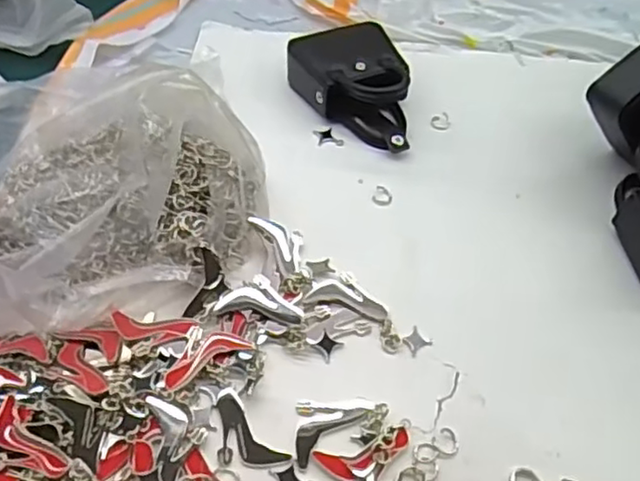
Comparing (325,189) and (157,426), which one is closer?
(157,426)

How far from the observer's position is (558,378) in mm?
349

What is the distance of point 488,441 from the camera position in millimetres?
320

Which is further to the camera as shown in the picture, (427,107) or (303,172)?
(427,107)

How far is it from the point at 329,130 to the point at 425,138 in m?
0.068

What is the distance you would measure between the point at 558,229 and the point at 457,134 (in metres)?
0.101

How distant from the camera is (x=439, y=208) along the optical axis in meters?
0.421

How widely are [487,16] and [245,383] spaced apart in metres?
0.378

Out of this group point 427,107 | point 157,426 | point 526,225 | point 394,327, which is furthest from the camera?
point 427,107

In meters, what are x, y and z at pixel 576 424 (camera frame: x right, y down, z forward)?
(0.129, 0.093, 0.329)

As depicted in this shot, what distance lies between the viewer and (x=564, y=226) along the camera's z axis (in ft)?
1.366

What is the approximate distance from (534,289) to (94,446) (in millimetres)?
255

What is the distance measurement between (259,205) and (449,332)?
13.2 centimetres

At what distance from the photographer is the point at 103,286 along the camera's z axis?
32.8cm

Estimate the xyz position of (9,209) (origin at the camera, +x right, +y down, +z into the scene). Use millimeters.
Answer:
(-173, -17, 363)

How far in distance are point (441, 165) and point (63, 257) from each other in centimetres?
25.2

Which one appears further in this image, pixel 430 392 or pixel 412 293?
pixel 412 293

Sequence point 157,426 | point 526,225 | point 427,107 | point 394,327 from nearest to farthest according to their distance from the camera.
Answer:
point 157,426
point 394,327
point 526,225
point 427,107

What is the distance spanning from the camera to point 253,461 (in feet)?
1.013

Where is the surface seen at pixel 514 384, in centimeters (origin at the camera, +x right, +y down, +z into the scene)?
(10.3, 7.6, 34.4)

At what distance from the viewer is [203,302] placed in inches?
14.03

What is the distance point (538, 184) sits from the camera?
0.440m

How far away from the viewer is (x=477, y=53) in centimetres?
52.8
